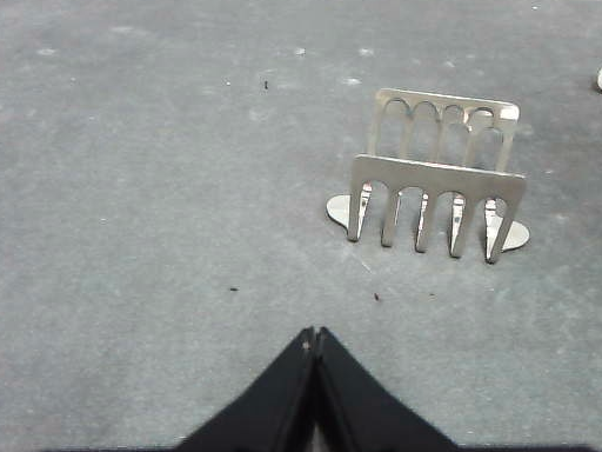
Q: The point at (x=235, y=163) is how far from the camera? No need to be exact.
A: 358 mm
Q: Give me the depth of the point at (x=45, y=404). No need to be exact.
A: 215 mm
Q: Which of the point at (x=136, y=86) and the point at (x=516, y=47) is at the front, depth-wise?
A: the point at (x=136, y=86)
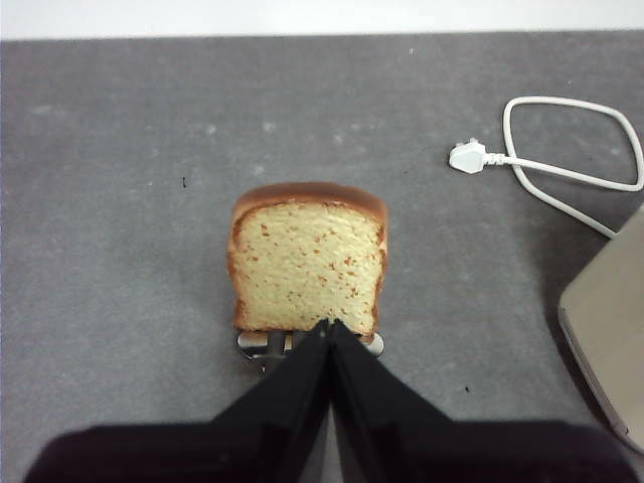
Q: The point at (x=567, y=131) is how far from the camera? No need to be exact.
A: 564 mm
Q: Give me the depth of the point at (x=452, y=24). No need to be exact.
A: 690 mm
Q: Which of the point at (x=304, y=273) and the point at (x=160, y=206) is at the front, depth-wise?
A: the point at (x=304, y=273)
